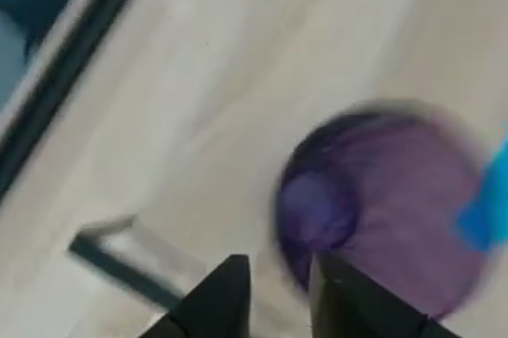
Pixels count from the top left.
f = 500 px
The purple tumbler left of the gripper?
No.
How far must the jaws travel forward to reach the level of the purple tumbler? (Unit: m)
Around 0.095 metres.
